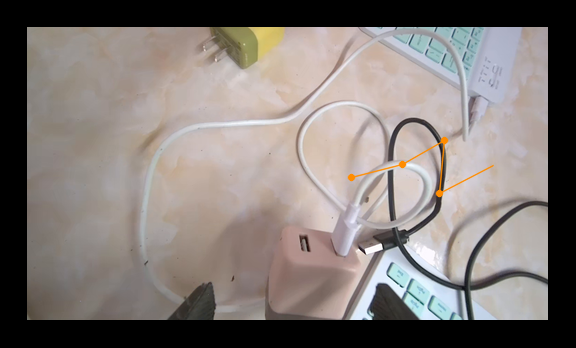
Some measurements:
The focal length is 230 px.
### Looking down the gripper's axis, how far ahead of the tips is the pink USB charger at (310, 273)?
The pink USB charger at (310, 273) is 15 millimetres ahead.

